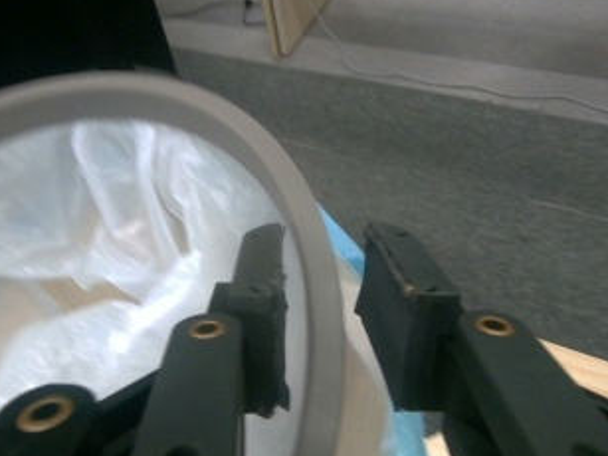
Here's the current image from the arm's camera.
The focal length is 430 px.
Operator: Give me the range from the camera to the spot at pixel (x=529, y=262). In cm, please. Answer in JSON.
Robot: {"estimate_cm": 107.8}
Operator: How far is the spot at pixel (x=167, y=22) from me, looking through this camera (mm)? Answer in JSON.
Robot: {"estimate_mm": 1892}
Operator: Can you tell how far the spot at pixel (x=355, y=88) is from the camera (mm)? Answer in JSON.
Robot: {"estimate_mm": 1508}
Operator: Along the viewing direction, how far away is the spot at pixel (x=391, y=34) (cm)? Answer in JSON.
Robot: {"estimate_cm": 167.1}
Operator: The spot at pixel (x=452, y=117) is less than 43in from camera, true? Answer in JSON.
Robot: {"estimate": false}
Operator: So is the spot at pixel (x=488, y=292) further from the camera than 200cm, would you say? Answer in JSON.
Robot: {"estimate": false}
